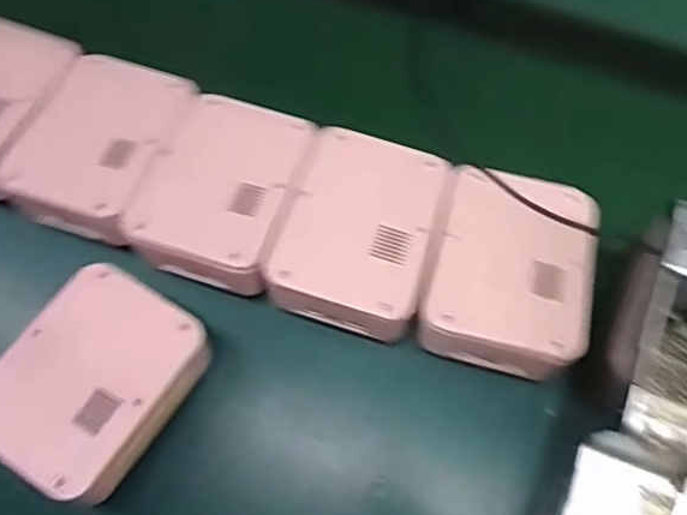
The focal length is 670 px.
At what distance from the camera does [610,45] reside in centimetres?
80.7

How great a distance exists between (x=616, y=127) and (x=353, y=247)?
1.853 ft

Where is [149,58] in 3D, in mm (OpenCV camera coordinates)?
(-158, -163, 544)

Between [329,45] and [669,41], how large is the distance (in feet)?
1.387

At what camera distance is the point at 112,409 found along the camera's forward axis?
0.417 m

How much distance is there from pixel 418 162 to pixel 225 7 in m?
0.256

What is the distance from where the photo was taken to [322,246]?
0.436m

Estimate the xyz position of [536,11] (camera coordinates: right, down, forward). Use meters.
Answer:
(0.233, -0.299, 0.789)

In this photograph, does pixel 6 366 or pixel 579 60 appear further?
pixel 579 60

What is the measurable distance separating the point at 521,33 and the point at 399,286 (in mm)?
512

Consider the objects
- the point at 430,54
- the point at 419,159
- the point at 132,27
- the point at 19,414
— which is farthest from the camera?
the point at 430,54

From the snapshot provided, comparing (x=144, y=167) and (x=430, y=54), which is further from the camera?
(x=430, y=54)

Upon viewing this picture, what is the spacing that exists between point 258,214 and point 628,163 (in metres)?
0.602

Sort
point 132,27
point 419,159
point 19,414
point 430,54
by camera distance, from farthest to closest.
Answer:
point 430,54
point 132,27
point 419,159
point 19,414

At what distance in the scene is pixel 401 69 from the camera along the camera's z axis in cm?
76.1

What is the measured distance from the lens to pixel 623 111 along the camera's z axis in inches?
33.01

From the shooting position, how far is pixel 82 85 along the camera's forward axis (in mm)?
485

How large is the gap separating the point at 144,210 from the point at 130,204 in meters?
0.010

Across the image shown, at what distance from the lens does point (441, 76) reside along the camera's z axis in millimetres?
786

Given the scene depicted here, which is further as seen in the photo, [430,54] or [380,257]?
[430,54]

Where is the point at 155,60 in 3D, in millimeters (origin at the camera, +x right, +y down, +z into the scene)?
(-155, -163, 550)

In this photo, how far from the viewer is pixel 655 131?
0.835 metres

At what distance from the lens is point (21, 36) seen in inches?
21.79
